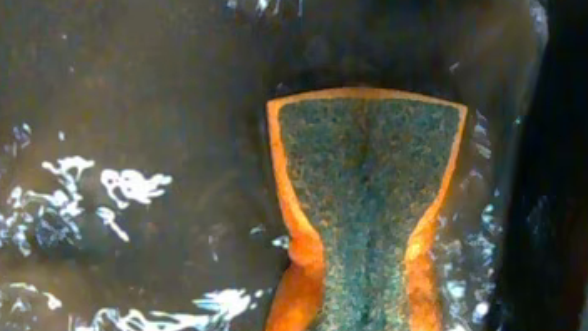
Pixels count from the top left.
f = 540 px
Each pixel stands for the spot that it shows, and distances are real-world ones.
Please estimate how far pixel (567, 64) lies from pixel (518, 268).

61 millimetres

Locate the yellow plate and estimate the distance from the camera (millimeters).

Not visible

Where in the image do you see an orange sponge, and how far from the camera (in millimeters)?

(368, 228), 133 millimetres

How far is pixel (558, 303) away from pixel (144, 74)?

134 millimetres

